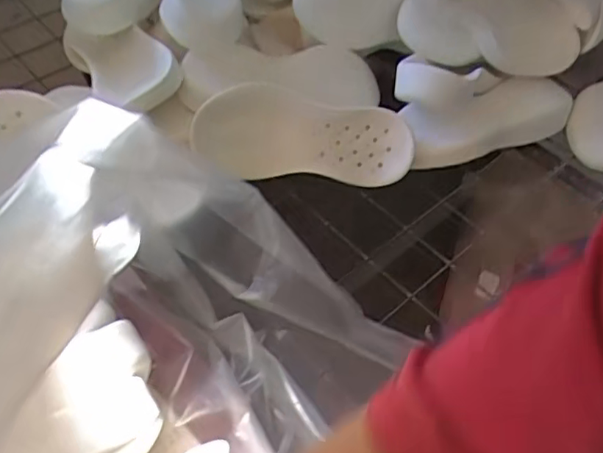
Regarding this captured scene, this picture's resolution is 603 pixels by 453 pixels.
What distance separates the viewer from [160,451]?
1.613ft

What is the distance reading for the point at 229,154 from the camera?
732 mm

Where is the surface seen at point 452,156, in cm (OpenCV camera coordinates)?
(18.7, -8.7, 71.9)

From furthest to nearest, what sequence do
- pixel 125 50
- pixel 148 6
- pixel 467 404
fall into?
pixel 148 6 → pixel 125 50 → pixel 467 404

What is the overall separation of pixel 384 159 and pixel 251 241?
0.757 feet

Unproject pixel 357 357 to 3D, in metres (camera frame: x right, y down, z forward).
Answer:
(0.053, 0.125, 0.559)

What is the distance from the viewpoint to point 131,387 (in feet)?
1.476

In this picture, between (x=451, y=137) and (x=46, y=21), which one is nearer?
(x=451, y=137)

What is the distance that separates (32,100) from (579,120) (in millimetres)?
684

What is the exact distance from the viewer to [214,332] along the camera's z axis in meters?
0.568

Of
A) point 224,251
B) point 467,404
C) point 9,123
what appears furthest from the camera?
point 9,123

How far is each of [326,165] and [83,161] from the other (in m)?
0.342

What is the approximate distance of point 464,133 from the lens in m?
0.721

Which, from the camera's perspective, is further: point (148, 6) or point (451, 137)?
point (148, 6)

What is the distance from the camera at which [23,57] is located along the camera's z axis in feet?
2.901

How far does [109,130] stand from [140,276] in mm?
183

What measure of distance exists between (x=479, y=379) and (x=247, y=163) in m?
0.560

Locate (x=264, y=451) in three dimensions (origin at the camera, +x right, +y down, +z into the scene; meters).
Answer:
(-0.031, 0.186, 0.481)

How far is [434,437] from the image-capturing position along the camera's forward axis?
0.215 m

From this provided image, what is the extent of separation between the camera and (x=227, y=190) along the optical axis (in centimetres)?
54.1

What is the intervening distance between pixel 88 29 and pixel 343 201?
0.397m

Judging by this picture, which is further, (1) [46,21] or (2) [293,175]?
(1) [46,21]

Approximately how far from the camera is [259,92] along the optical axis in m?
0.680
